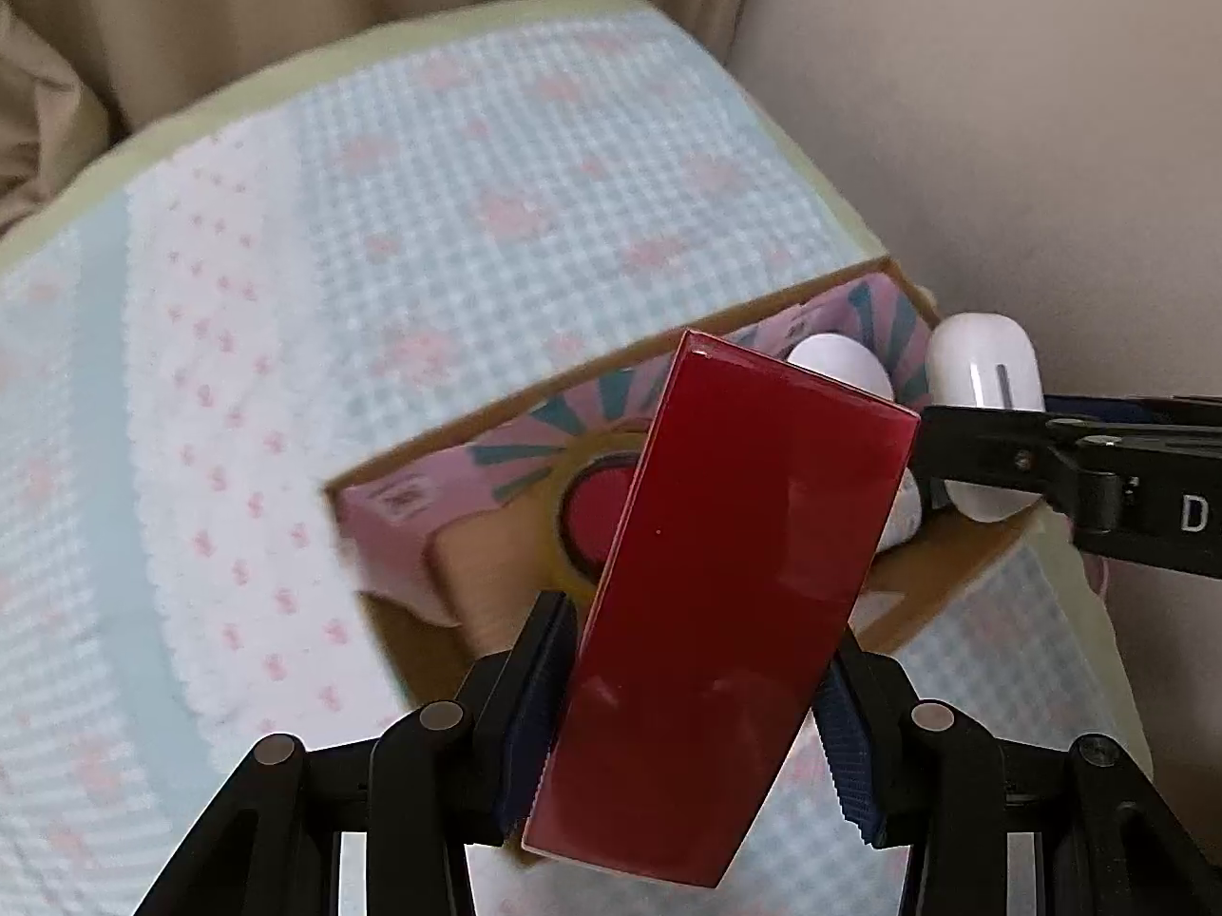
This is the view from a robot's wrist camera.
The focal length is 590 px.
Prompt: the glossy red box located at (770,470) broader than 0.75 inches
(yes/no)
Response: Yes.

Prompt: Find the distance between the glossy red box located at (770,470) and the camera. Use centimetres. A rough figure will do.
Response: Approximately 9 centimetres.

